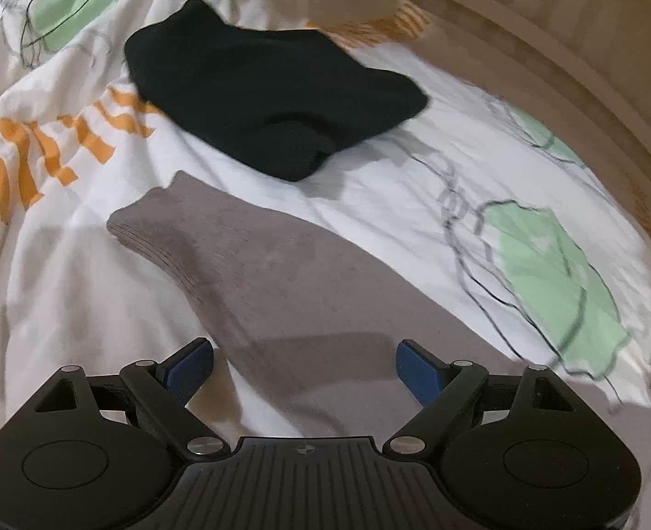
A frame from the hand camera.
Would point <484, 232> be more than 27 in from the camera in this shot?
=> No.
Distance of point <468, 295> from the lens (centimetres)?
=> 24.1 cm.
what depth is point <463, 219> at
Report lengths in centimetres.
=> 30.4 cm.
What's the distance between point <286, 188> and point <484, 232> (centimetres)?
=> 19.1 cm.
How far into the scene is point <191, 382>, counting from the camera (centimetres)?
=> 11.2 cm.
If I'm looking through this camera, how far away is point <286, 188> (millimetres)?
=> 245 mm.
